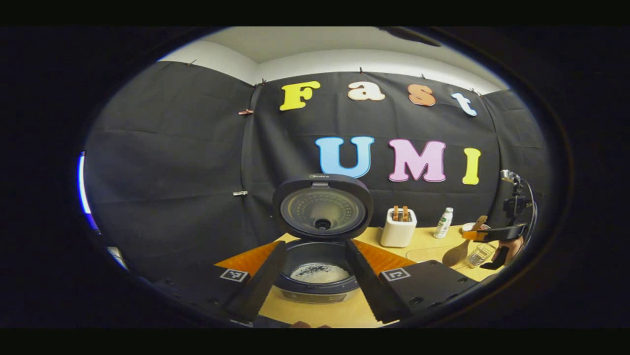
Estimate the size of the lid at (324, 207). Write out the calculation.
Actual span ≈ 24.1 cm
Endpoints: (273, 207), (372, 207)
Span in the image = 372 - 273 = 99 px
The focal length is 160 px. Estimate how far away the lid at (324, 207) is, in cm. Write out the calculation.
Distance from the camera = focal length · actual span / span in the image = 160 · 24.1 / 99 = 38.9 cm
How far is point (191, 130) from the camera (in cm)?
66.4
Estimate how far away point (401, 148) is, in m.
0.781
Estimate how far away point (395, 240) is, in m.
0.561
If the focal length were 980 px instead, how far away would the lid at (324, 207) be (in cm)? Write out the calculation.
Distance from the camera = focal length · actual span / span in the image = 980 · 24.1 / 99 = 238.6 cm
